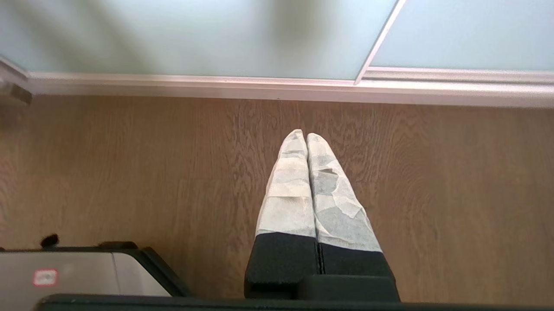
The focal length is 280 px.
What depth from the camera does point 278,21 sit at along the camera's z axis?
1.703 ft

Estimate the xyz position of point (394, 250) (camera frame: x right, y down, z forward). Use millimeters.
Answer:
(291, 238, 696)

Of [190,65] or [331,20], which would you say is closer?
[331,20]

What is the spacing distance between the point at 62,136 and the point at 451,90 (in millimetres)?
1052

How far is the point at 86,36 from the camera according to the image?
1.842 ft

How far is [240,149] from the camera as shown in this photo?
2.455ft

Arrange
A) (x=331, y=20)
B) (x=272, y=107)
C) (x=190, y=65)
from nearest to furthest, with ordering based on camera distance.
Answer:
1. (x=331, y=20)
2. (x=190, y=65)
3. (x=272, y=107)

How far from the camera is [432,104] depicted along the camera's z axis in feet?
2.60

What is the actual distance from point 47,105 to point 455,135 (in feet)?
3.75

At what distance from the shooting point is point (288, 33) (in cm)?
54.9

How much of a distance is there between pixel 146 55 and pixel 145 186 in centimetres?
32.3

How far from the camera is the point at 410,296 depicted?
670 mm

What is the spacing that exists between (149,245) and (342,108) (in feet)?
2.03

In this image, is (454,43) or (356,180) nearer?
(454,43)

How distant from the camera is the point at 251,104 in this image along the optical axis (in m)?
0.78

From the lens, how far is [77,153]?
28.85 inches

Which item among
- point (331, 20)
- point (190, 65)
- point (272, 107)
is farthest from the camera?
point (272, 107)

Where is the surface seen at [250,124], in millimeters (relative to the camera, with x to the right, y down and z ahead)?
(-77, -87, 767)

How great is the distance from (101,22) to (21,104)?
0.44 meters

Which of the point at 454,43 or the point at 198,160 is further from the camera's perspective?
the point at 198,160

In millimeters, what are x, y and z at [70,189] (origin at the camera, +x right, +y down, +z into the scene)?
(-537, 87, 708)

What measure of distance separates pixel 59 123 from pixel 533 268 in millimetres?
1315

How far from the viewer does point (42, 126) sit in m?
0.75
